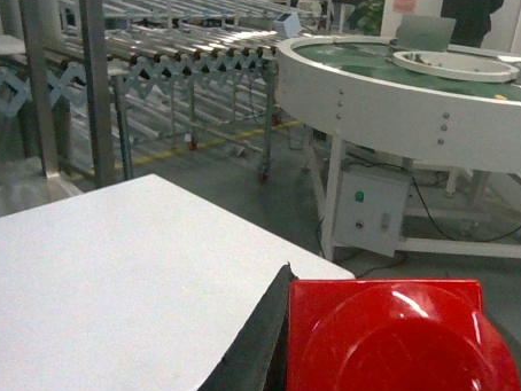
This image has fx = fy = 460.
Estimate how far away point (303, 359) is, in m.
0.068
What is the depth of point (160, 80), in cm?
197.9
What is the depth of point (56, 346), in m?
0.482
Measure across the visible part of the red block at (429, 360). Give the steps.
Physical span ≈ 3.5 cm
Edges: (288, 360), (514, 360)
Span in the image = 514 − 288 = 226 px
